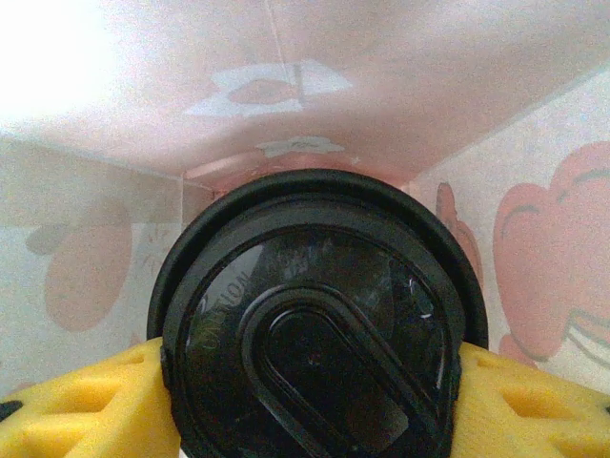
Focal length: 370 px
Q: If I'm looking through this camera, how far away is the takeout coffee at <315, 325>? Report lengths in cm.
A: 8.2 cm.
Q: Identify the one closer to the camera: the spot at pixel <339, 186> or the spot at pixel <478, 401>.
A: The spot at pixel <478, 401>.
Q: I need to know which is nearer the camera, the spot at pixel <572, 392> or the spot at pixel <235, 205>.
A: The spot at pixel <572, 392>.
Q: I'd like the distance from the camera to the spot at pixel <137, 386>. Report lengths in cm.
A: 7.1 cm.
